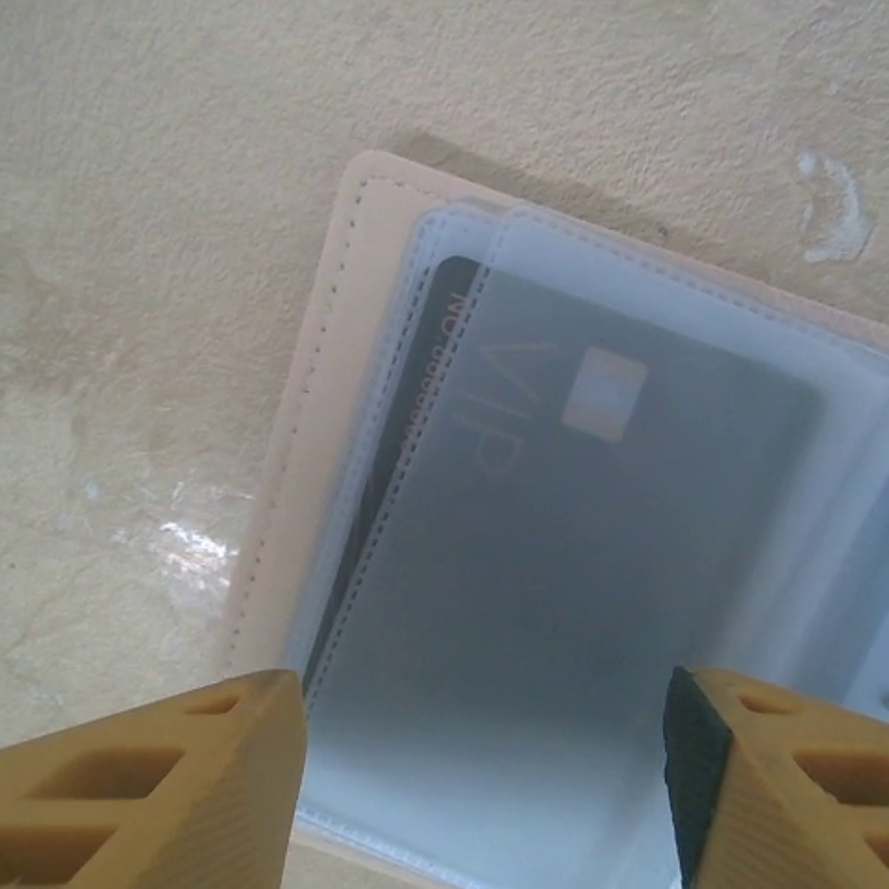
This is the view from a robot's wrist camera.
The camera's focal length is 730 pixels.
sideways offset the card holder seen at x=308, y=463 vs gripper
A) 3 cm to the left
B) 3 cm to the right
Answer:
A) 3 cm to the left
How far forward until the jaws are level with the card holder seen at x=308, y=463?
A) 3 cm
B) 6 cm
C) 11 cm
Answer:
A) 3 cm
Would a 3.3 cm advance of the TCP along its approach vector fall short of the grey VIP card seen at x=601, y=528?
A) No
B) Yes
Answer:
A) No
Does the hand have to go higher or lower in its camera image to point at the card holder seen at x=308, y=463?
A) up
B) down
Answer:
A) up
